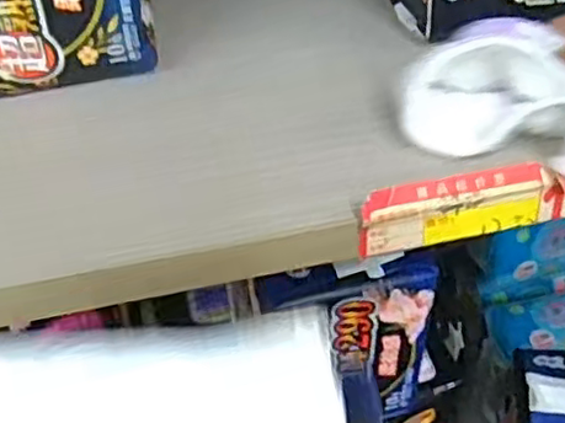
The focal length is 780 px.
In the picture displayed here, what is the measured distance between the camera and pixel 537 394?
0.44 m

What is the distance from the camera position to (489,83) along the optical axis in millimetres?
304

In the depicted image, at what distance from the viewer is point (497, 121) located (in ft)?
0.98

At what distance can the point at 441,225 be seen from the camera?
0.28 meters

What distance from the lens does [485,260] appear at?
1.800 ft

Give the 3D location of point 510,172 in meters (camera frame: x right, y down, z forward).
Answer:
(0.085, -0.014, 0.280)

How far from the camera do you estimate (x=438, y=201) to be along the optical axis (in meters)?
0.28

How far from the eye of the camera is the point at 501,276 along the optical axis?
0.55 m

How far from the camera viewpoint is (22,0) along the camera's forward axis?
1.076ft

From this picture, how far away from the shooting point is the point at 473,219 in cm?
28.6
